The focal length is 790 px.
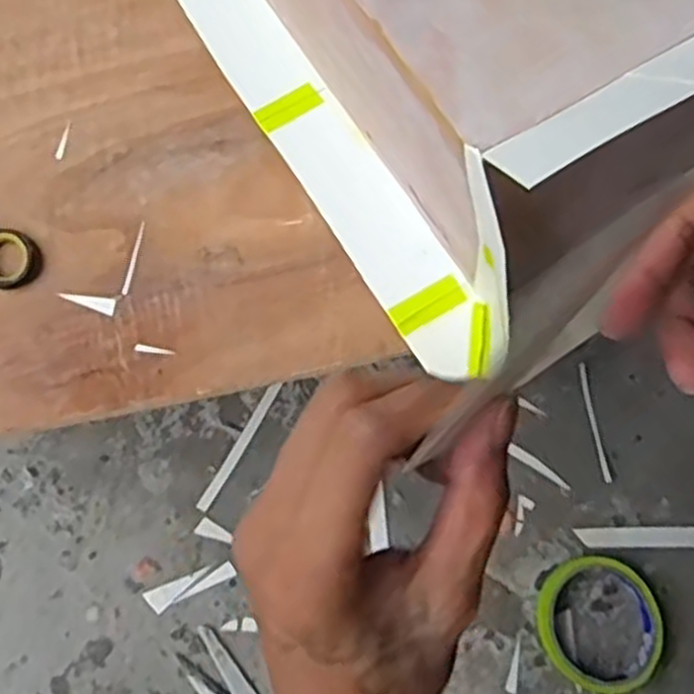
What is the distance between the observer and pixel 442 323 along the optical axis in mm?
441

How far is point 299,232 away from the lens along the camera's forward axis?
458 mm

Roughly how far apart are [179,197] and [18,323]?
11.2 centimetres

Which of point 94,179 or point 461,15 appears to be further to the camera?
point 94,179

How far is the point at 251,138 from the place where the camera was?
47.1cm

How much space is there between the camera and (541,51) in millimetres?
330

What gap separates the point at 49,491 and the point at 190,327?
295 mm

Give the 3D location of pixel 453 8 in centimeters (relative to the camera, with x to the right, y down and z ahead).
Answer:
(4.8, -15.3, 33.6)

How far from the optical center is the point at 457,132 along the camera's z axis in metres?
0.32

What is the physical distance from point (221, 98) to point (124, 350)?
16.3cm

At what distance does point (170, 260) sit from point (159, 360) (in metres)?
0.06

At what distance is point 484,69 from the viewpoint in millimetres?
328

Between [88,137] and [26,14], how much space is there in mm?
105

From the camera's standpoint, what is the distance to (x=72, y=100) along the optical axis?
48.2cm

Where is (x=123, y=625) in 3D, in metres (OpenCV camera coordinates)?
(-0.167, 0.204, 0.646)

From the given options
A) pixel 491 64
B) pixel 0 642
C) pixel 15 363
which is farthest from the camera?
pixel 0 642

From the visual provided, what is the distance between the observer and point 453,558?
257 millimetres

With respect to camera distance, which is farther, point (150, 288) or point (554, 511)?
point (554, 511)

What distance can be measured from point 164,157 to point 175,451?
0.28m

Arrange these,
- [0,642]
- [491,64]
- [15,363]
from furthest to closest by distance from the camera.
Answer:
[0,642]
[15,363]
[491,64]

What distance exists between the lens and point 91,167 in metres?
0.47

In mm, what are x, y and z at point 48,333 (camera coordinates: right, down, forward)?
(-164, -10, 449)

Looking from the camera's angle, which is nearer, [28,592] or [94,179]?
[94,179]
